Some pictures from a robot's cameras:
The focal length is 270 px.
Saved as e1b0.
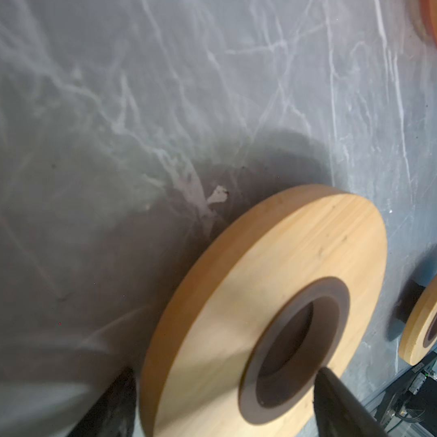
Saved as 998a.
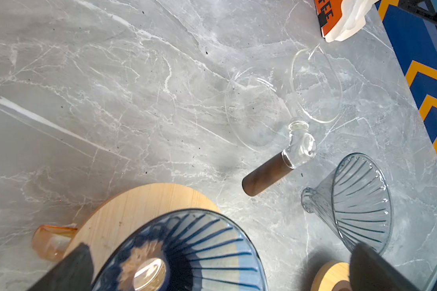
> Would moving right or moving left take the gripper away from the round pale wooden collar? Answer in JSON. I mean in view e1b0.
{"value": "left"}
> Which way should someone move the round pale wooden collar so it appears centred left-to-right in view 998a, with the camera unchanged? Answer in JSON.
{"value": "right"}
